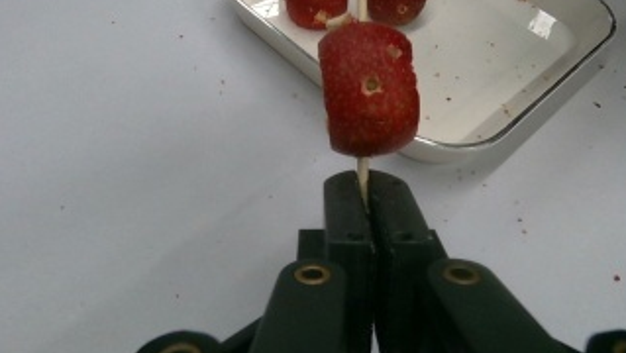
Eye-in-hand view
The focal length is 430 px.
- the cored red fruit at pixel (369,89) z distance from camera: 7.6 cm
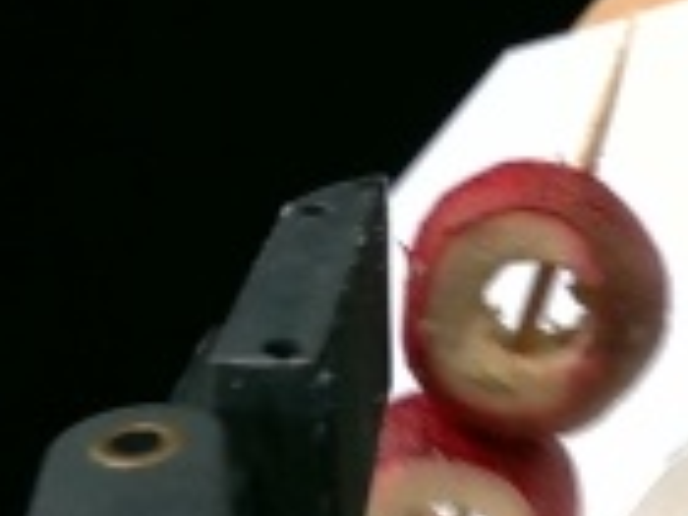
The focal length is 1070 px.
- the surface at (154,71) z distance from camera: 126.9 cm
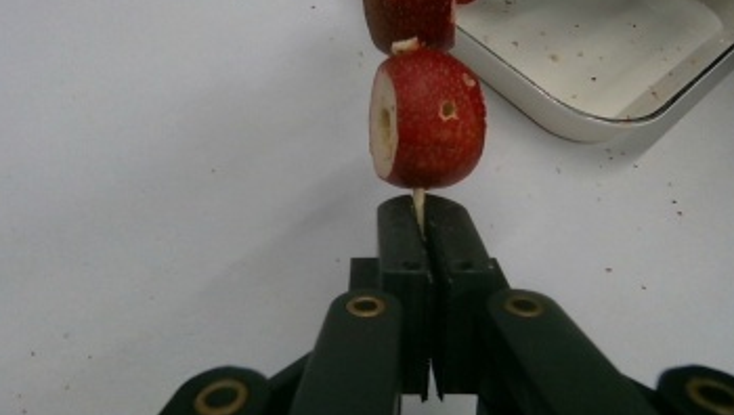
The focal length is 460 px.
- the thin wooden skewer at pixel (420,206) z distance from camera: 9.7 cm
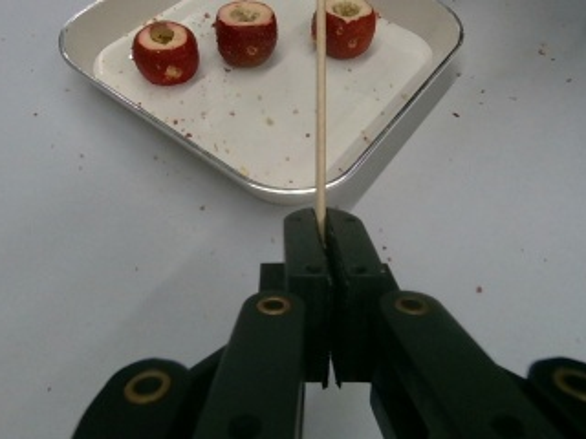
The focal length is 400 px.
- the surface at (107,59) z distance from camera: 19.0 cm
